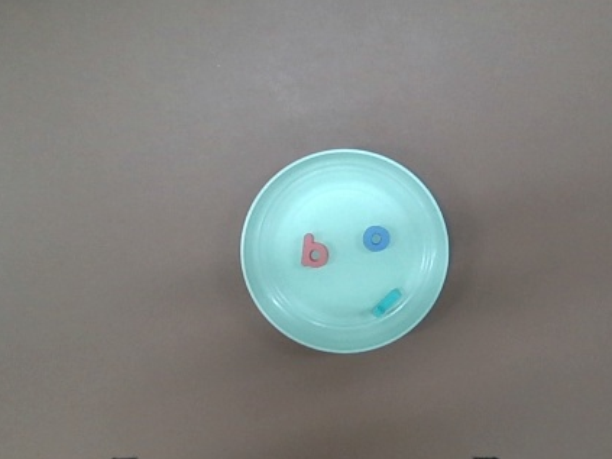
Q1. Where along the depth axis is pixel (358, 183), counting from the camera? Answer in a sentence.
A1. In this image, the depth of pixel (358, 183) is roughly 21.2 in.

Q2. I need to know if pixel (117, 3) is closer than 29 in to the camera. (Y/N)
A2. Y

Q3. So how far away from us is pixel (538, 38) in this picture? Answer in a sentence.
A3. Pixel (538, 38) lies at roughly 20.3 in from the camera.

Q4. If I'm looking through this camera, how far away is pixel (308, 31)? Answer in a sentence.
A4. Pixel (308, 31) has a depth from the camera of 20.8 in.

